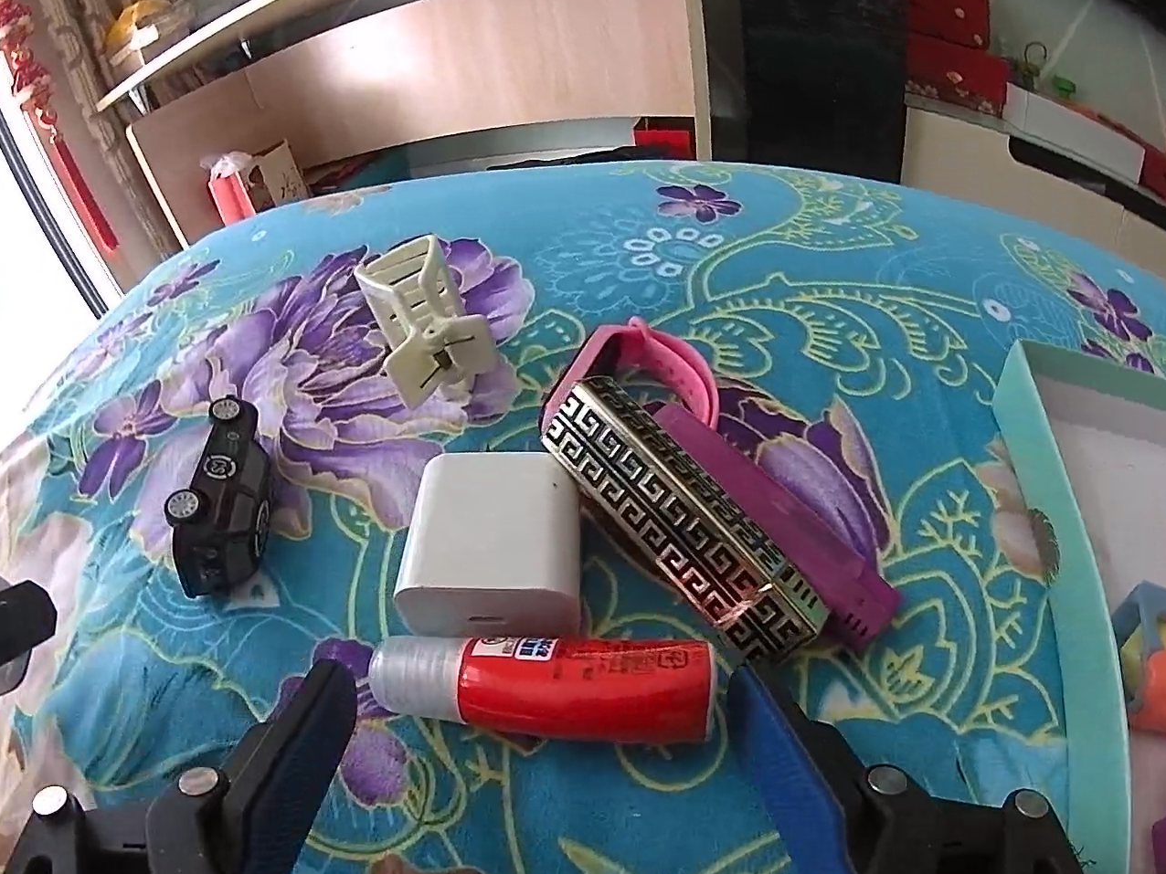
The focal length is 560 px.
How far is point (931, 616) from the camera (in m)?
0.12
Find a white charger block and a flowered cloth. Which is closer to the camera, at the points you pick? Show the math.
White charger block: pixel (491, 544), depth ~ 12.2 cm
Flowered cloth: pixel (541, 850), depth ~ 10.1 cm
Comparison: 10.1 < 12.2
Answer: flowered cloth
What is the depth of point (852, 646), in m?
0.11
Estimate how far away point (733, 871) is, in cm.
9.1
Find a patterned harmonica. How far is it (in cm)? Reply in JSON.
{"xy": [683, 521], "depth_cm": 11.8}
